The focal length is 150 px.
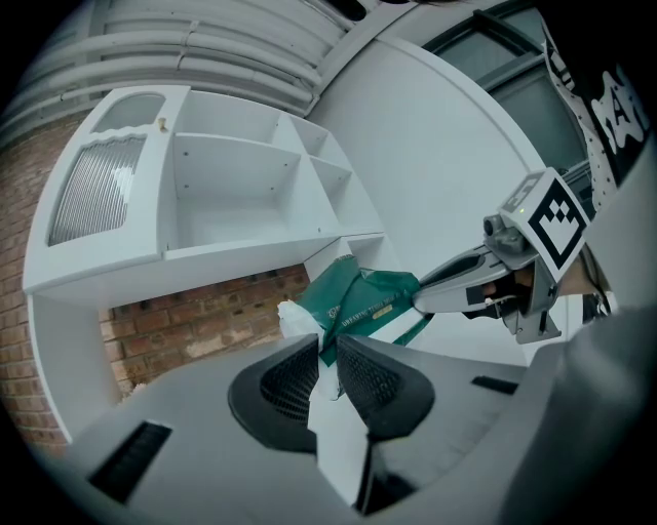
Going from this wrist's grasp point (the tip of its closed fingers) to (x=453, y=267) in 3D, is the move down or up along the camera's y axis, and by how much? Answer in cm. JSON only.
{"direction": "up", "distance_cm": 4.6}

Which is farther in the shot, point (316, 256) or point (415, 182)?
point (415, 182)

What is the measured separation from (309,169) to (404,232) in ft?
2.12

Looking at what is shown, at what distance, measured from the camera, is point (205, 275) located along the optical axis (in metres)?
0.30

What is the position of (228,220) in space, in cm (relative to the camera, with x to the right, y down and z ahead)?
(-35.2, -14.1, 47.8)

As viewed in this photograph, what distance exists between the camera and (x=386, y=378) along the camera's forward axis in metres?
0.06

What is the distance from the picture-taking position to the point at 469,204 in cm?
57.8

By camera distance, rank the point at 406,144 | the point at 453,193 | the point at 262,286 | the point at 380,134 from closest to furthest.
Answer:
the point at 262,286 < the point at 453,193 < the point at 406,144 < the point at 380,134

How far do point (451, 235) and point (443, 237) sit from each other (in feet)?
0.13

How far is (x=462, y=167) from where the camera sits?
557 mm

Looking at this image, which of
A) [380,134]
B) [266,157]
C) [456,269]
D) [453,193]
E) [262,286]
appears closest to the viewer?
[456,269]

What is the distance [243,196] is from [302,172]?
0.833 feet

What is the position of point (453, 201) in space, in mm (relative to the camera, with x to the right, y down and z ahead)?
(625, -302, 631)

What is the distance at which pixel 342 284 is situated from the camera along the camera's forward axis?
141 millimetres

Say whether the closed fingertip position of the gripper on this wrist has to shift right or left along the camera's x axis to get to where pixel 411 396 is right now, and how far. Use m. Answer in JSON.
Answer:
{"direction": "right", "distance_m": 0.024}

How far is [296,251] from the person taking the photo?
1.396 ft

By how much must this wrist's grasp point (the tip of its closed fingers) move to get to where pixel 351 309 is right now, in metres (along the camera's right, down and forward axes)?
(0.012, -0.011, 0.022)

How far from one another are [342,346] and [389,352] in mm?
36

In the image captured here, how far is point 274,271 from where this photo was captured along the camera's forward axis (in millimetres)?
605

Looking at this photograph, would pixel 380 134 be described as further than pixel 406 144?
Yes

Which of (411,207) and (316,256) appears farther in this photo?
(411,207)

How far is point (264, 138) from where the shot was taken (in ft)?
1.94

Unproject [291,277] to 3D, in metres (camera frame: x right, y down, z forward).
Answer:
(-0.161, 0.069, 0.641)

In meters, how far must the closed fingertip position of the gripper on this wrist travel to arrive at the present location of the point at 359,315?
0.03

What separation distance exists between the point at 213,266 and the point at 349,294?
0.29 metres

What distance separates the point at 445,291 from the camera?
0.13 meters

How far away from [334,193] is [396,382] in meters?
0.80
